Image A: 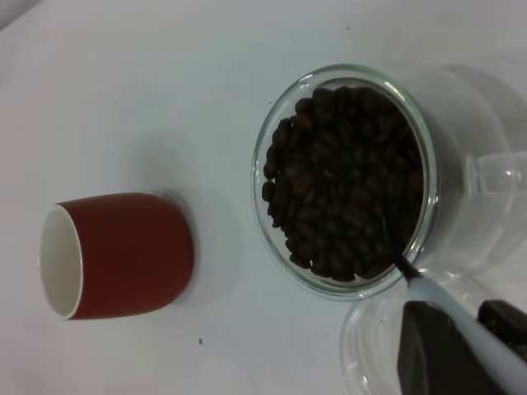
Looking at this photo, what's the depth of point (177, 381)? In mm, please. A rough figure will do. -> The camera is 406 mm from point (177, 381).
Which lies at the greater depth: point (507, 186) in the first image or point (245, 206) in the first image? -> The farther one is point (245, 206) in the first image.
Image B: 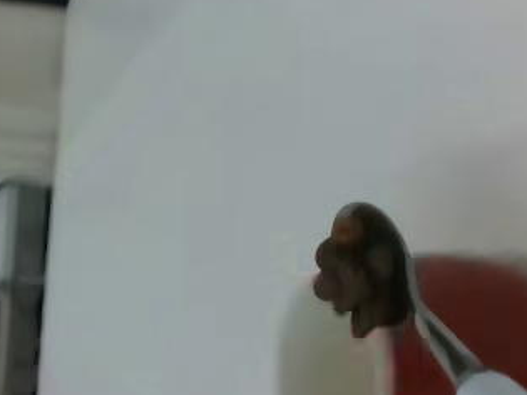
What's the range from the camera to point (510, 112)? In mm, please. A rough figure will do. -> 423 mm, roughly.
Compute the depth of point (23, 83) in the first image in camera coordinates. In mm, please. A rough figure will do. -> Depth: 613 mm.
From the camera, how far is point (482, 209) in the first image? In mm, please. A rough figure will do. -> Around 223 mm.
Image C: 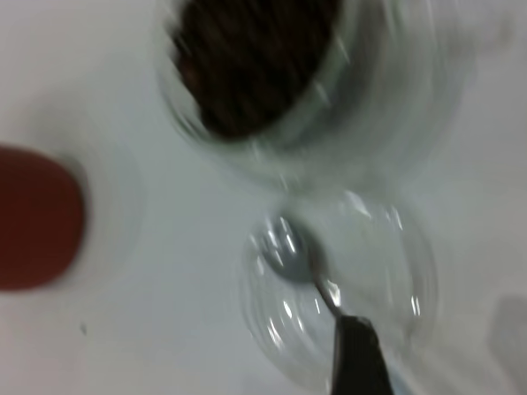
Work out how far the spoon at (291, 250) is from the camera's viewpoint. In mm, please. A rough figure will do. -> It's 264 mm away.
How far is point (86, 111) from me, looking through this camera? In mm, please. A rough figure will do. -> Looks like 373 mm.
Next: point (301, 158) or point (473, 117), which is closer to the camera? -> It looks like point (473, 117) is nearer.
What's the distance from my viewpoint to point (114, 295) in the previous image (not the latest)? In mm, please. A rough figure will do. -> Depth: 796 mm.
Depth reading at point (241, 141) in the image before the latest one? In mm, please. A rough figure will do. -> Somewhere near 622 mm.
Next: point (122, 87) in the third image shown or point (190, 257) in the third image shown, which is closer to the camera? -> Closer: point (190, 257) in the third image shown
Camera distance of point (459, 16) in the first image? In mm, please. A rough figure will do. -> 226 mm, roughly.
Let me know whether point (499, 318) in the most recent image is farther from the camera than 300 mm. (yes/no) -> no
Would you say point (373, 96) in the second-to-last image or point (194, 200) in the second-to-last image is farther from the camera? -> The farther one is point (194, 200) in the second-to-last image.
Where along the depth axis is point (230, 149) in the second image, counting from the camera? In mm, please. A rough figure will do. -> 635 mm from the camera.
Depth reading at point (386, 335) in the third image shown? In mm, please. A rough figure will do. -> About 231 mm.
